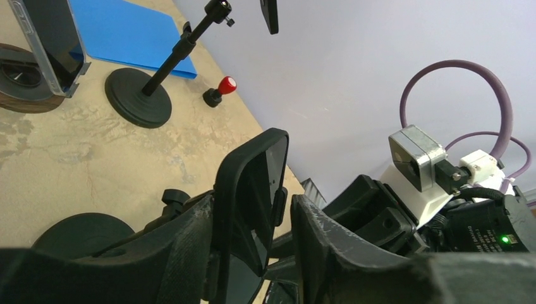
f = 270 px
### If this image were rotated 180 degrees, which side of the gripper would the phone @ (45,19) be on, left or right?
Right

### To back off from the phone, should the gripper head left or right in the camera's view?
Right

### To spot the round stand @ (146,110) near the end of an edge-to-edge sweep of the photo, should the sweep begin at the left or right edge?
Right

